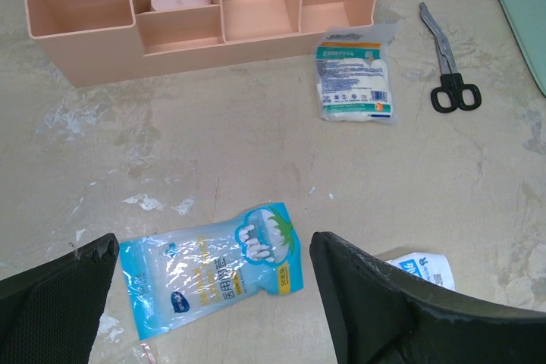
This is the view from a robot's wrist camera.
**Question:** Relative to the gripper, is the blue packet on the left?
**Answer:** yep

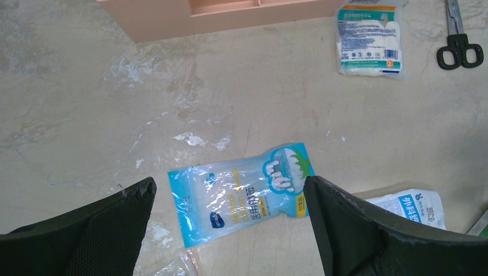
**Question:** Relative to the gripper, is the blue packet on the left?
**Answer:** yep

